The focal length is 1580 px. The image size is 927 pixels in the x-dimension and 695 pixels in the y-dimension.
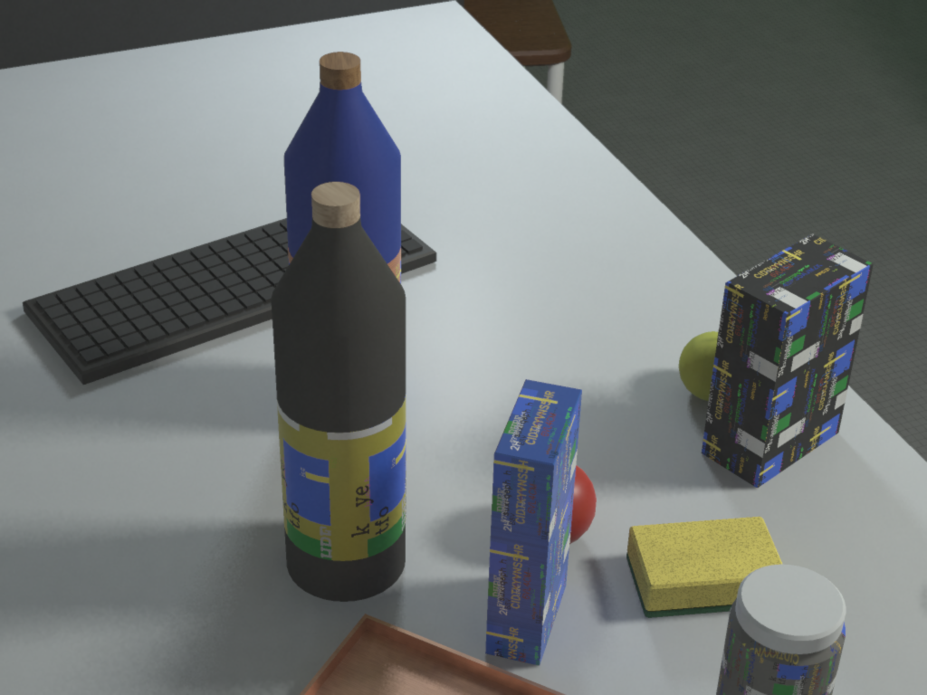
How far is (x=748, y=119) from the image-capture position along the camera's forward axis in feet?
11.829

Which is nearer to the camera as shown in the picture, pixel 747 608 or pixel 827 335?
pixel 747 608

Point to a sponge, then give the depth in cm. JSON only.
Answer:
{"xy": [696, 563], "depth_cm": 113.1}

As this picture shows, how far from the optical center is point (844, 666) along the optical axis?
109.5cm

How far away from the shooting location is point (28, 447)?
1268mm

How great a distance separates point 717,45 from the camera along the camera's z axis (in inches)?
154.38

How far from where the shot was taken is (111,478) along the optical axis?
124.0 cm

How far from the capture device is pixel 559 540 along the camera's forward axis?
107.0 centimetres

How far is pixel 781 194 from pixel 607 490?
2.206 m

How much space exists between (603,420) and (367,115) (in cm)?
33.4

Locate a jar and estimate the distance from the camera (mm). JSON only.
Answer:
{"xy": [783, 634], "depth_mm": 920}

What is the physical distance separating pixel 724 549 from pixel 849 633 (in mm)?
104

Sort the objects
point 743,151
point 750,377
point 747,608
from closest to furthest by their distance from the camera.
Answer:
point 747,608, point 750,377, point 743,151

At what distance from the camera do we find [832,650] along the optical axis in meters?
0.934

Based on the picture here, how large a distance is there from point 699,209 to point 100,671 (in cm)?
236.9

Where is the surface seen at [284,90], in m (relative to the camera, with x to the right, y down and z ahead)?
(-0.202, -0.290, 1.789)

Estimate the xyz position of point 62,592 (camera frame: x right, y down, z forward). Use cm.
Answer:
(-28.8, 17.6, 113.7)

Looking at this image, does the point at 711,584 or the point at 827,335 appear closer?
the point at 711,584

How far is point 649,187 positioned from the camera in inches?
131.51
